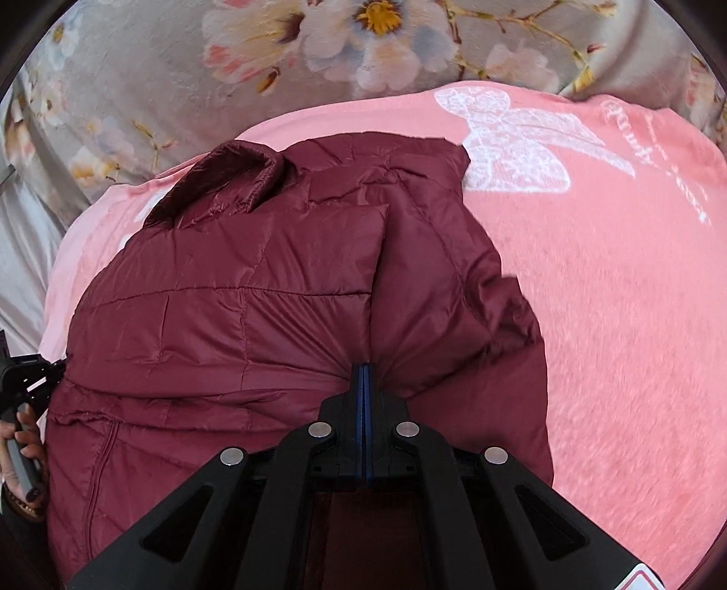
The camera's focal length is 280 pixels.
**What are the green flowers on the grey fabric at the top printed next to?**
The flowers aren't green; they are mostly white and pink, with printed twigs beside them.

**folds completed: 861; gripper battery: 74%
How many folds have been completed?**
861 folds have been completed.

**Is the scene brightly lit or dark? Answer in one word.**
Bright

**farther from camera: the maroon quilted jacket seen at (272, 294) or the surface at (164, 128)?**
The surface at (164, 128)

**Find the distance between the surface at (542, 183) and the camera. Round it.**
About 17 centimeters

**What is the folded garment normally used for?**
It is normally worn to keep a person warm.

